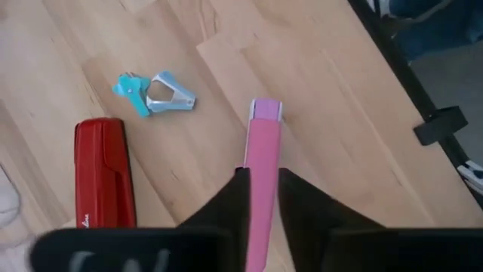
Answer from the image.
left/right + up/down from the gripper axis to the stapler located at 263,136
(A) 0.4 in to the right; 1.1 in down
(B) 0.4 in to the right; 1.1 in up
(A) 0.4 in to the right; 1.1 in down

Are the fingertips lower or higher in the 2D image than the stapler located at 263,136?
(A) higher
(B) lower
(B) lower

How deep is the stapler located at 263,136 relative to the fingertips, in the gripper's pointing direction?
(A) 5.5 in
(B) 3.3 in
(A) 5.5 in

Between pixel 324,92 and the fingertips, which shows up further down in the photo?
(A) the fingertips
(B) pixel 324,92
(A) the fingertips

